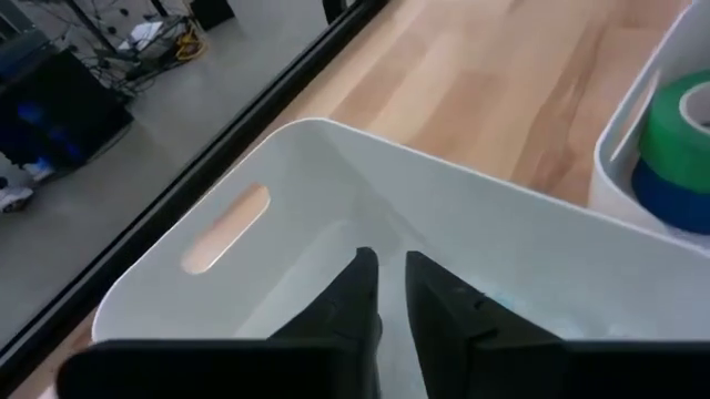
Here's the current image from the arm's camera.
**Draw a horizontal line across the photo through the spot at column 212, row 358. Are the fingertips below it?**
no

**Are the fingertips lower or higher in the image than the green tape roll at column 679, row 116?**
lower

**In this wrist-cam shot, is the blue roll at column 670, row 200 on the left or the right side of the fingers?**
right

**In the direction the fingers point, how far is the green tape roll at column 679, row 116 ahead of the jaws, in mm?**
68

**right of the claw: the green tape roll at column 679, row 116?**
yes

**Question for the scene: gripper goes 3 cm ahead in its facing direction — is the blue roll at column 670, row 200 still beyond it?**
yes

